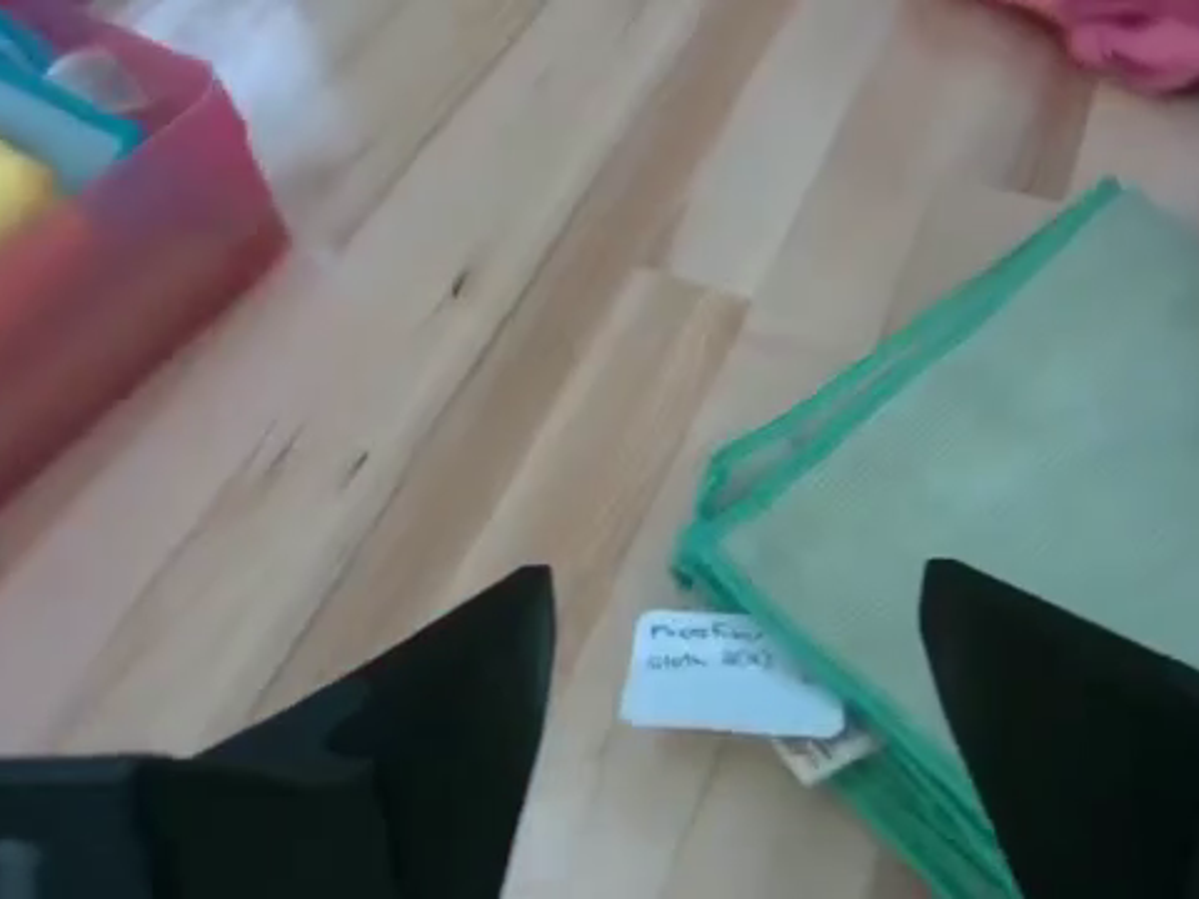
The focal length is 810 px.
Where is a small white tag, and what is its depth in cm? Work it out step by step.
Location: (715, 682)
Edges: (731, 733), (740, 616)
Apparent size = sqrt((740 - 731)**2 + (733 - 616)**2) = 117 px
Real size ~ 2.9 cm
Depth = focal length * real size / apparent size = 810 * 2.9 / 117 = 20.1 cm
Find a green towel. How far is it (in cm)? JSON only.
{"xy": [1037, 440], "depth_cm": 23.6}
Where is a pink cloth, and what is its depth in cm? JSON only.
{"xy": [1137, 38], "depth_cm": 30.6}
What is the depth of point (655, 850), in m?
0.194
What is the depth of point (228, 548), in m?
0.246
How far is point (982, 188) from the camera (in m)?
0.294
